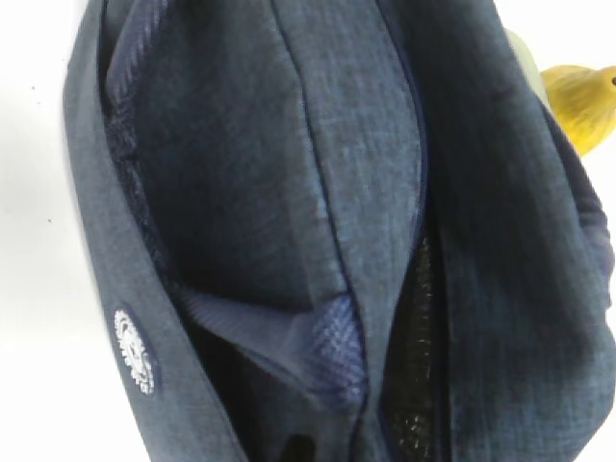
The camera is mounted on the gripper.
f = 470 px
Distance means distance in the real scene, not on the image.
distance from the spot at pixel 104,394 to the spot at pixel 24,189: 121 millimeters.
distance from the spot at pixel 9,52 to the spot at pixel 12,202: 90 millimeters.
camera depth of the spot at pixel 38,165: 271 millimeters.
point-to-point distance the spot at pixel 42,218–the spot at pixel 92,324: 65 millimeters.
the spot at pixel 9,52 depth (from camera): 277 millimeters.
the spot at pixel 42,218 distance from viewpoint: 266 millimeters.
camera range to the spot at pixel 104,394: 260 millimeters.
